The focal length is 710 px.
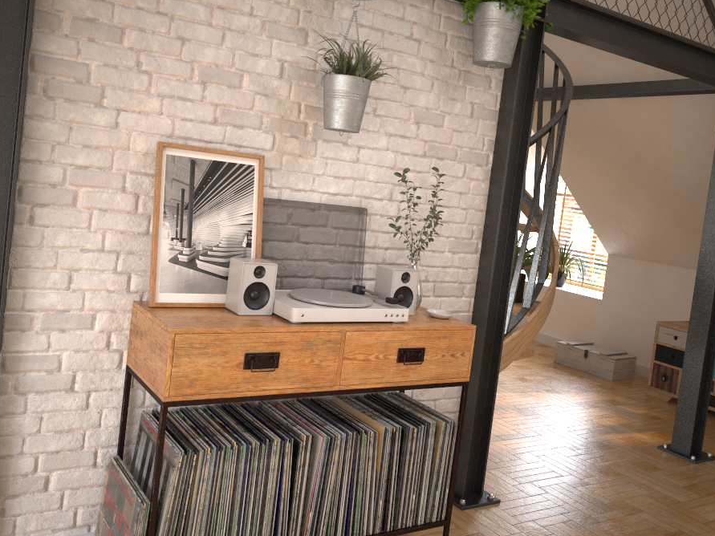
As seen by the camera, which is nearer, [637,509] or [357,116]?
[357,116]

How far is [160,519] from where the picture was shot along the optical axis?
7.66 feet

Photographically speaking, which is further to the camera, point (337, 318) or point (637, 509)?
point (637, 509)

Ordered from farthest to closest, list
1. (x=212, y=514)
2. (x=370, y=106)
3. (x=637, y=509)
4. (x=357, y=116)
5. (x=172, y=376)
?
1. (x=637, y=509)
2. (x=370, y=106)
3. (x=357, y=116)
4. (x=212, y=514)
5. (x=172, y=376)

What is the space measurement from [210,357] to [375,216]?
1.10m

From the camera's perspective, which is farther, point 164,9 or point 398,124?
point 398,124

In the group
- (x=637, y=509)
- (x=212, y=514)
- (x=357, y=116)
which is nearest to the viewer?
(x=212, y=514)

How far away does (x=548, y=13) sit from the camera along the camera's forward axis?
3.40 m

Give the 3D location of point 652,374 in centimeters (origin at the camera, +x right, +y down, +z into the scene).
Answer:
(249, 90, 605)

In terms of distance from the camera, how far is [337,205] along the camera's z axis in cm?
294

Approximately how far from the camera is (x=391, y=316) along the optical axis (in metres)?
2.70

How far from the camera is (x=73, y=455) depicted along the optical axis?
8.44 ft

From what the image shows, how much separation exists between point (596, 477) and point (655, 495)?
310mm

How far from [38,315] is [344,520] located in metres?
1.32

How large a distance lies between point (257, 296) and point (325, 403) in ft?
2.16

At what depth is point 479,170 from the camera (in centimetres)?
338

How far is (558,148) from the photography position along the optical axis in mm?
4086

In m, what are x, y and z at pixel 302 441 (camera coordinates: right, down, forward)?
(-0.20, 0.61, 2.56)

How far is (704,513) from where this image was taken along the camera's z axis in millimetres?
3745

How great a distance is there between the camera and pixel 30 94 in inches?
90.4

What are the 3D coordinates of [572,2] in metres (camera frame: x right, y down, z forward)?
(1.06, -1.31, 3.41)

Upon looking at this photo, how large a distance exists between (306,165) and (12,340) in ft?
4.08

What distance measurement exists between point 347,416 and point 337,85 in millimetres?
1287
